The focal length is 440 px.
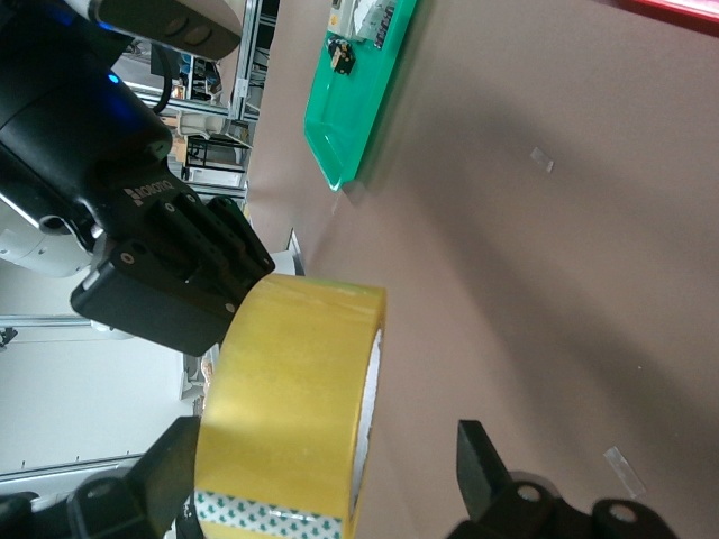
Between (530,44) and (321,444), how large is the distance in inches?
15.37

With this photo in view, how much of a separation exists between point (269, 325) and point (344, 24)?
641mm

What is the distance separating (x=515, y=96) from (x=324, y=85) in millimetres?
495

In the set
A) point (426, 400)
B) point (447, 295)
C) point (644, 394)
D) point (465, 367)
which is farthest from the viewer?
point (426, 400)

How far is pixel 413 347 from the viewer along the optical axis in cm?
53.7

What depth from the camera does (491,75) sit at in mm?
428

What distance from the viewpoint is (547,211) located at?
361mm

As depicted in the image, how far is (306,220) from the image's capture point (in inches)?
37.04

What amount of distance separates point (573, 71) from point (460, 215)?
17.0cm

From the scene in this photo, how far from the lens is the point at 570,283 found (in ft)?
1.113

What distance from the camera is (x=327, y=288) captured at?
16.9 cm

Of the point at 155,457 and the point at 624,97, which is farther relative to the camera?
the point at 624,97

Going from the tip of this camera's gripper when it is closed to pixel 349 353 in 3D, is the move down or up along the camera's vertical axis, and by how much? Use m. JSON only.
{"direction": "up", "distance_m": 0.032}

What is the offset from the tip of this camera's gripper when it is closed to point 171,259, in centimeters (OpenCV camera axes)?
(-7.0, -6.5, 2.0)

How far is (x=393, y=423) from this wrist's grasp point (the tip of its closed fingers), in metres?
0.439

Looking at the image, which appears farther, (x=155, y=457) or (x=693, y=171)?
(x=693, y=171)

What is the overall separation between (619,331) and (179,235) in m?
0.288

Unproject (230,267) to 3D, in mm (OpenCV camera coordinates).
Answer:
(-64, -2, 210)

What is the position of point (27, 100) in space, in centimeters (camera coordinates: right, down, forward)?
(-13.0, -6.6, 16.7)

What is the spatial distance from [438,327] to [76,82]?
1.315ft

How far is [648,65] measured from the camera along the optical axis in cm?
28.9

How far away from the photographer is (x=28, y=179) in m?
0.170

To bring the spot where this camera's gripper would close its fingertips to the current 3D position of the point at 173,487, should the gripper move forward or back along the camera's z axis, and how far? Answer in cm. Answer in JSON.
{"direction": "back", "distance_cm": 3.6}

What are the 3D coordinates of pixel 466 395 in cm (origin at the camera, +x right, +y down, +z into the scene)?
(10.7, 12.7, 44.3)

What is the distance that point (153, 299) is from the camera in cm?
16.7

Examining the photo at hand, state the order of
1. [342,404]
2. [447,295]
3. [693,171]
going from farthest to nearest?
[447,295] → [693,171] → [342,404]

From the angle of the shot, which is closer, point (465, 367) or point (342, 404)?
point (342, 404)
